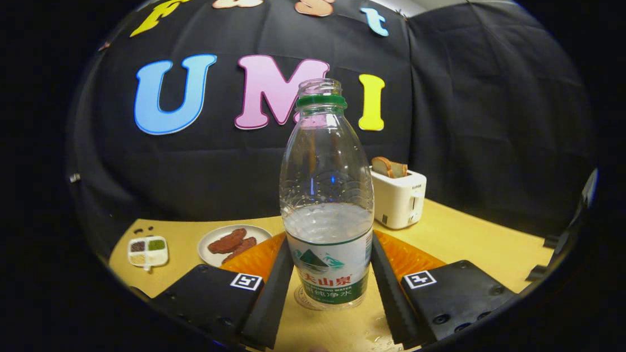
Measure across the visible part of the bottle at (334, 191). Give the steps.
Actual span ≈ 5.8 cm
Edges: (279, 195), (372, 189)
Span in the image = √((372 - 279)² + (195 - 189)²) = 93 px
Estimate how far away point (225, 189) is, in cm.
51.8
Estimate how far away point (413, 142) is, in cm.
103.1
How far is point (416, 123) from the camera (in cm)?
100.1
